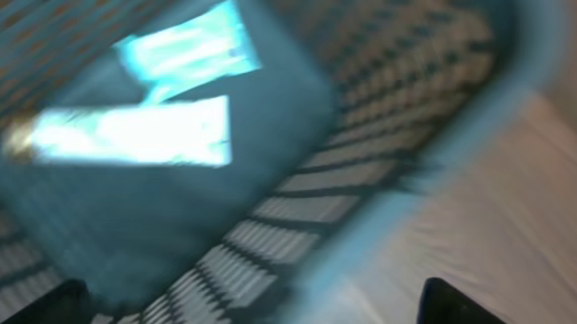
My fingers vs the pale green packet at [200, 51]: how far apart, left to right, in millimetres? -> left by 50 millimetres
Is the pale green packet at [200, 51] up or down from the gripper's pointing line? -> down
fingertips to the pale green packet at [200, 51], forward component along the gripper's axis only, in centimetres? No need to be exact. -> 40 centimetres
